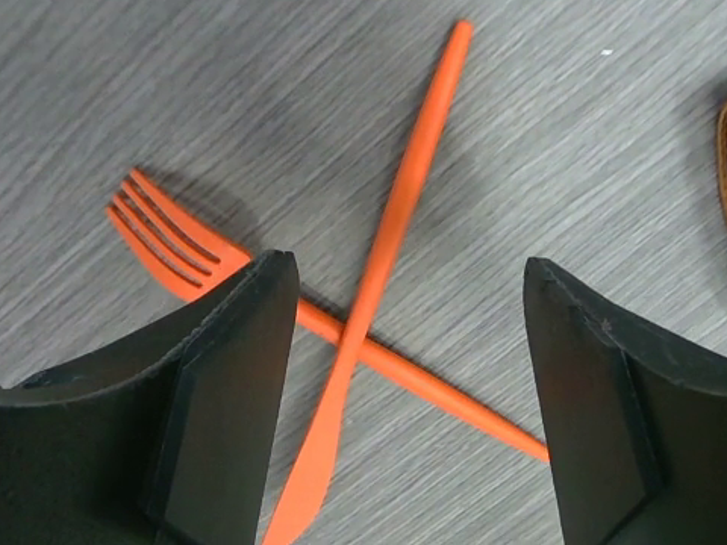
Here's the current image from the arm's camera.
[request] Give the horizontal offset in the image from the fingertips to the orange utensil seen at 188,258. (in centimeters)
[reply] left 6.5
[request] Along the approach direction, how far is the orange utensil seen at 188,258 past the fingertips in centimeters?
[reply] 1.4
